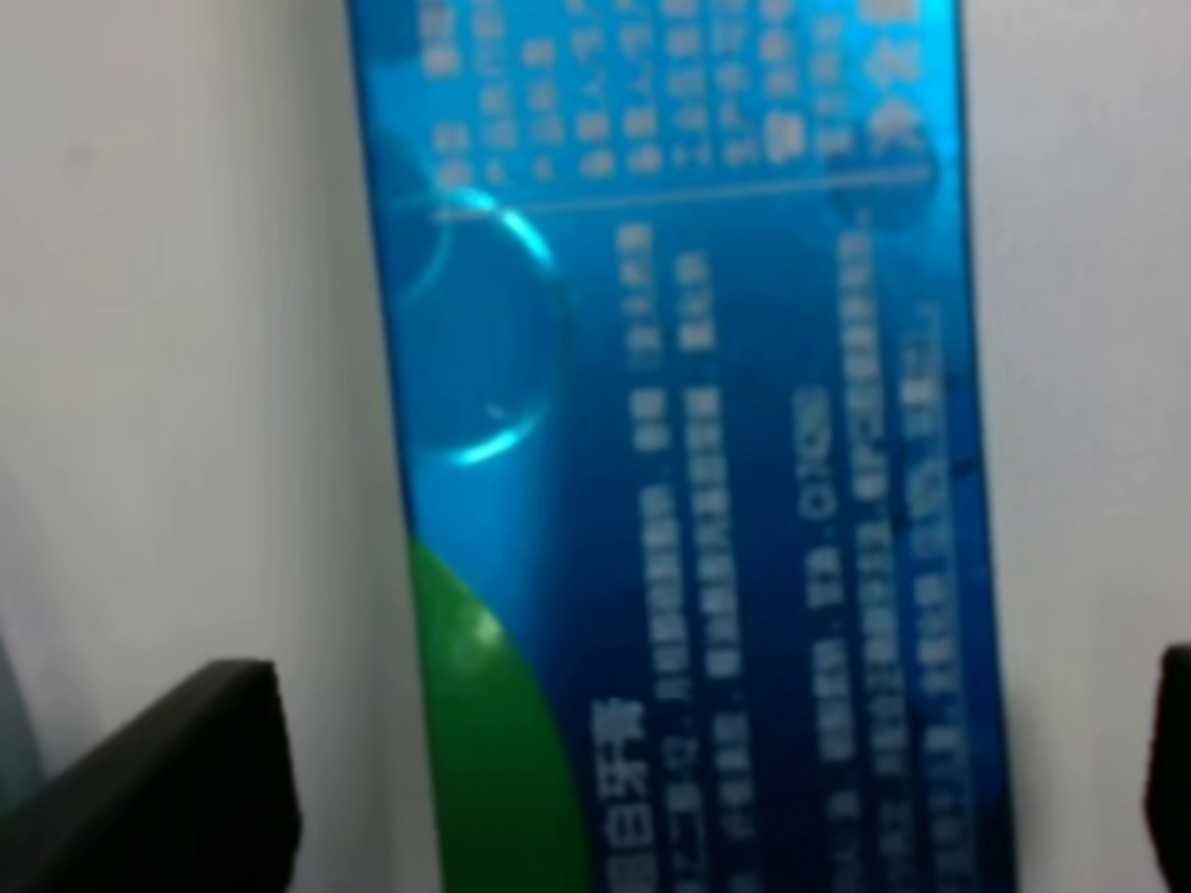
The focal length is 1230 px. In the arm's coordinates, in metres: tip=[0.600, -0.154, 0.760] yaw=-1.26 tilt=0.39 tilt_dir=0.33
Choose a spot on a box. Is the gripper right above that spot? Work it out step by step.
Box: pixel (671, 423)
Going straight down, the gripper lands at: (697, 710)
Offset right in the picture ≈ -0.003 m
Offset up in the picture ≈ 0.030 m
Picture right, in the arm's axes = (cos(yaw), sin(yaw)) = (cos(-1.26), sin(-1.26)) = (0.306, -0.952)
Picture up, in the arm's axes = (-sin(yaw), cos(yaw)) = (0.952, 0.306)
Move = offset right × picture right + offset up × picture up = -0.003 × (0.306, -0.952) + 0.030 × (0.952, 0.306) = (0.028, 0.012) m
New position = tip + move = (0.600, -0.154) + (0.028, 0.012) = (0.628, -0.142) m
Length of the move = √(0.028² + 0.012²) = 0.030 m
Lined up (within 0.02 m)? 0.030 ≥ 0.02, so no
